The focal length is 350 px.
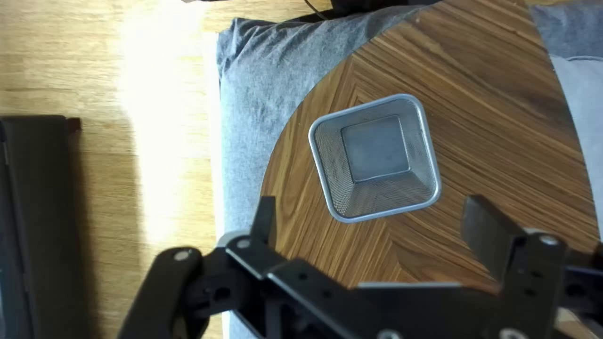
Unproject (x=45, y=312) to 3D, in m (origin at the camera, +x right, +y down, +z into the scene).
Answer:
(-1.066, 0.583, 1.429)

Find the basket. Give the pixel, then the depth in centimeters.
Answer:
(376, 155), 40.3 centimeters

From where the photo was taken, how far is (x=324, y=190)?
312 millimetres

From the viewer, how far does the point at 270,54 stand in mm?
906

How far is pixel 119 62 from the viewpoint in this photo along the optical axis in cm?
149.5

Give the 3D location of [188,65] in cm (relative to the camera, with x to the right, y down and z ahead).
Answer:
(-47.9, -44.4, 143.9)

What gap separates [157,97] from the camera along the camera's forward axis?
4.897 feet

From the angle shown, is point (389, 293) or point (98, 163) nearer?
point (389, 293)

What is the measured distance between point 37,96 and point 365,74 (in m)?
1.78

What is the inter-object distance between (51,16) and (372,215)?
182.4 cm

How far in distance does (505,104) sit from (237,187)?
0.74 meters

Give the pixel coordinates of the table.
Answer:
(499, 126)

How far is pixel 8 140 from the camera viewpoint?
1.23 m

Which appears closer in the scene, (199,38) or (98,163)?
(199,38)

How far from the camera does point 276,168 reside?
43.0cm

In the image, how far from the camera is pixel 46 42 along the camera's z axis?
1.54 metres

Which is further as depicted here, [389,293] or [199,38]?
[199,38]

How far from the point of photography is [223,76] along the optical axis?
95.8 centimetres

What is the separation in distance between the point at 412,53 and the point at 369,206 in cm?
17.8
